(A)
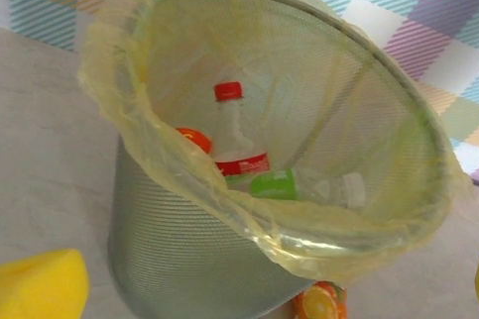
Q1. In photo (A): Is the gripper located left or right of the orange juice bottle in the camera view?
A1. left

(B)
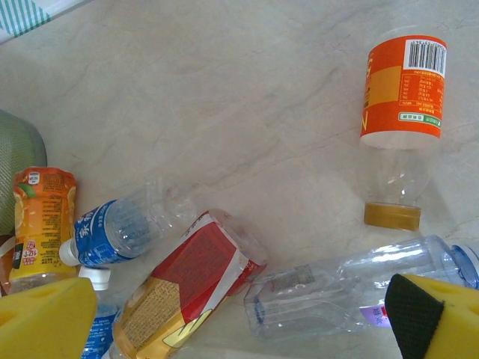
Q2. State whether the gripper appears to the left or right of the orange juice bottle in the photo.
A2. right

